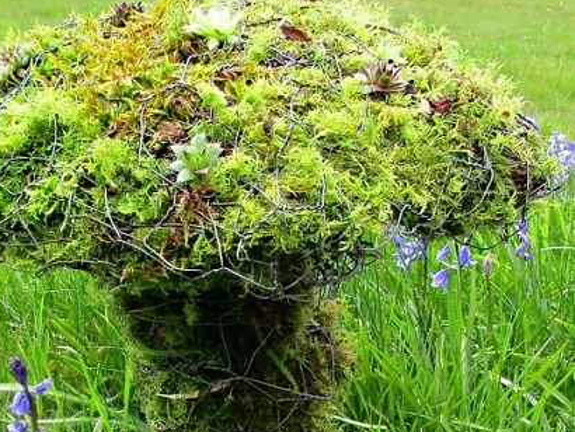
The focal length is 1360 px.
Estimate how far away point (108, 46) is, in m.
0.954
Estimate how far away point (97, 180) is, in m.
0.848
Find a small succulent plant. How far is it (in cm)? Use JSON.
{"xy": [215, 25], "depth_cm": 92.4}
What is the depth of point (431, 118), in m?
0.911
